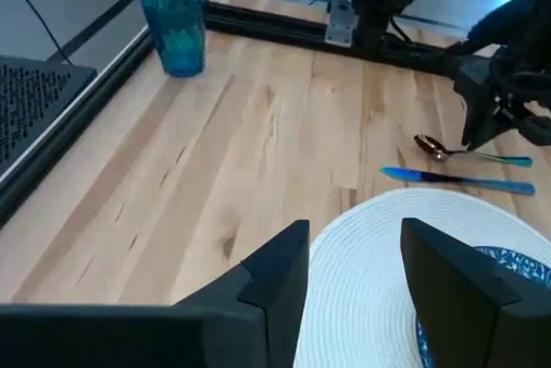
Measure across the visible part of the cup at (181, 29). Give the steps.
Physical size ≈ 7.4 cm
Opposite edges: (149, 29), (203, 29)
Apparent size = 203 - 149 = 54 px
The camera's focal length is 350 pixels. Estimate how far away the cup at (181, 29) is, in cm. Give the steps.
Distance = focal length × physical size / apparent size = 350 × 7.4 / 54 = 48.0 cm
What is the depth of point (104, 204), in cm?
38.6
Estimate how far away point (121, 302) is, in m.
0.323
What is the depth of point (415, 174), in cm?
49.1
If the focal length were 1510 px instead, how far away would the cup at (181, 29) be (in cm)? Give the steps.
Distance = focal length × physical size / apparent size = 1510 × 7.4 / 54 = 206.9 cm
